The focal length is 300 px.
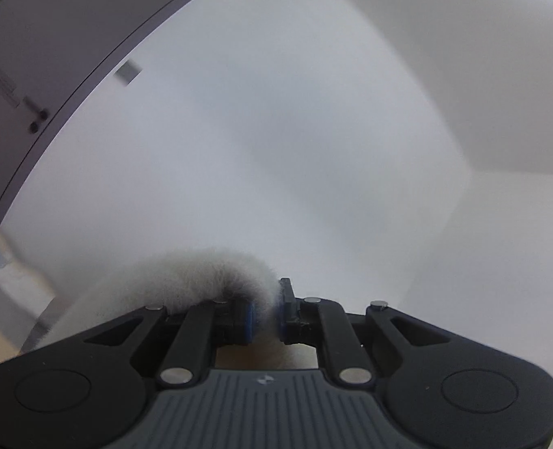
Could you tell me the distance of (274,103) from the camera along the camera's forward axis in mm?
1361

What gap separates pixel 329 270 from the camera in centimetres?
157.2

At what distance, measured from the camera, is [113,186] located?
3.679 feet

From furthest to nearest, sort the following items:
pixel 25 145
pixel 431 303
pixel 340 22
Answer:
pixel 431 303 > pixel 340 22 > pixel 25 145

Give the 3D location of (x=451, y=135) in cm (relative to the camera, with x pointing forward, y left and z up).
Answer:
(188.9, -124.8, 62.7)

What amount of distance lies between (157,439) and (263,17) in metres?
1.658

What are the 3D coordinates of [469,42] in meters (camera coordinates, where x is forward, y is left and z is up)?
(1.208, -1.050, 0.974)

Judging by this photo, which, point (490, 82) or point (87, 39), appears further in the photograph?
point (490, 82)

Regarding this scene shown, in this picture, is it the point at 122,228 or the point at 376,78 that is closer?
the point at 122,228

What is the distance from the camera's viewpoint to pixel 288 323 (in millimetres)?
102

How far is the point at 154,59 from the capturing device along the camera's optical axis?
1137mm

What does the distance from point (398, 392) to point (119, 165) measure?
50.71 inches

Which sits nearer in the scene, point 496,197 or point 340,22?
point 340,22

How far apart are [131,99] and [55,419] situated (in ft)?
4.400

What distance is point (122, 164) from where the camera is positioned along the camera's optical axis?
1.130 meters

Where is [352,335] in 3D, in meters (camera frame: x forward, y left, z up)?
(0.081, -0.021, -0.031)

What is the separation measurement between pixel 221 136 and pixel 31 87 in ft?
3.020

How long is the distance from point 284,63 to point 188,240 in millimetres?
952

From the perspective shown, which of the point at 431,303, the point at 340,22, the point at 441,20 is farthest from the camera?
the point at 431,303

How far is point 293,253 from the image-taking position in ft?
4.847

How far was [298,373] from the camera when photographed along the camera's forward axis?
2.53 inches

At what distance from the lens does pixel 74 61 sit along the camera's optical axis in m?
0.988

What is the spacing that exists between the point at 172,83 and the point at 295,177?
0.707 meters
